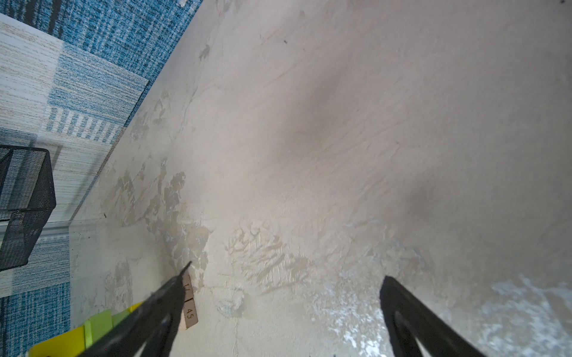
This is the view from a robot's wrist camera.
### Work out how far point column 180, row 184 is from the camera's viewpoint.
27.5 centimeters.

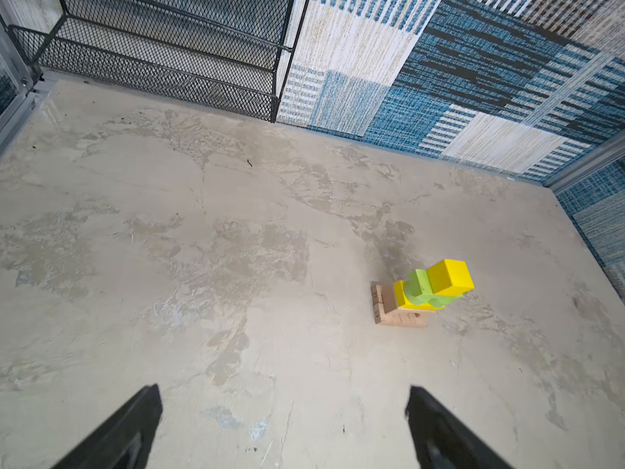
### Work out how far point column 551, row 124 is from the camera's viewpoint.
63.1 centimeters.

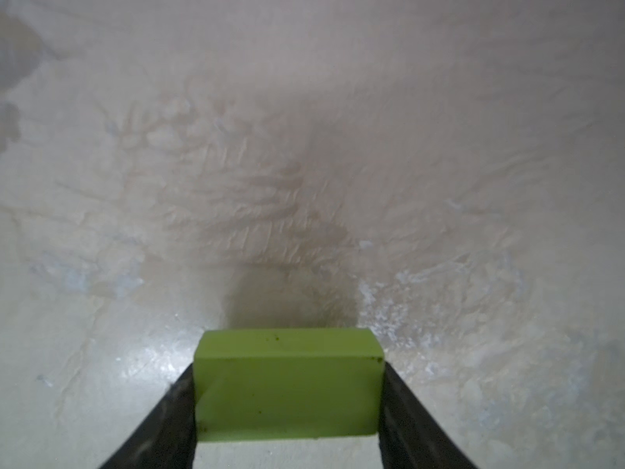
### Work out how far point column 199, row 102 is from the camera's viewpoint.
9.4 centimeters.

